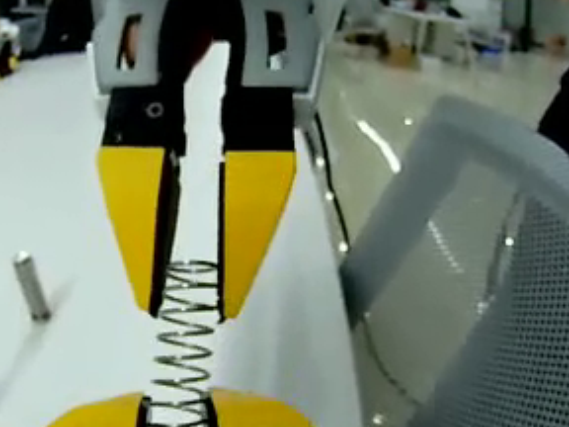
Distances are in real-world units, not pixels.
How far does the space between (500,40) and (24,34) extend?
561.0 cm

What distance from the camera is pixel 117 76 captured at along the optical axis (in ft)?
0.40

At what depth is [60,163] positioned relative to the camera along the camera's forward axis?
510mm

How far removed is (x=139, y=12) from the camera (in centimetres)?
12.9

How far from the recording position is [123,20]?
0.13 metres

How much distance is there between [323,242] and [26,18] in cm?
256.5

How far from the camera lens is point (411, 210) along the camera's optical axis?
30.5cm

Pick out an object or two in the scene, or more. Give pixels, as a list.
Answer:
- spring (182,344)

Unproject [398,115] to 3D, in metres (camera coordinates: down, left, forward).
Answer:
(-0.736, -0.921, 3.160)

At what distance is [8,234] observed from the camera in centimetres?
35.5

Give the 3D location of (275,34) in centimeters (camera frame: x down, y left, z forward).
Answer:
(-5.9, 0.0, 13.3)

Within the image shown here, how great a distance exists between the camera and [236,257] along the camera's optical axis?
111 mm

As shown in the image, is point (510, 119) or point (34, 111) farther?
point (34, 111)

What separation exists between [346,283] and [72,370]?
0.741 ft

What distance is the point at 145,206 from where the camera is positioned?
110 mm

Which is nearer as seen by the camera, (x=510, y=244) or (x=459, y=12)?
(x=510, y=244)

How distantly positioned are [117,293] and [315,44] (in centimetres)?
24.9
